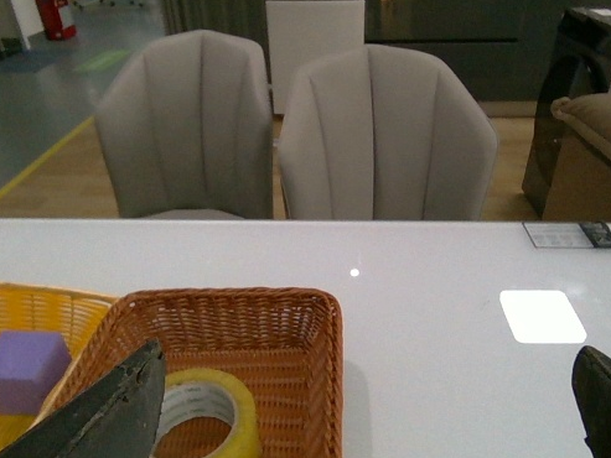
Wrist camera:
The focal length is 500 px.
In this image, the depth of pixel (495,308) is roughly 25 in.
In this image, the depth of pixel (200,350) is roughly 22 in.
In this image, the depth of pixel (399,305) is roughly 25 in.
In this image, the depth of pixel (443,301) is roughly 25 in.
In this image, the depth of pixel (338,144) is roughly 42 in.
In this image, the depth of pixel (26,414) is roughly 19 in.
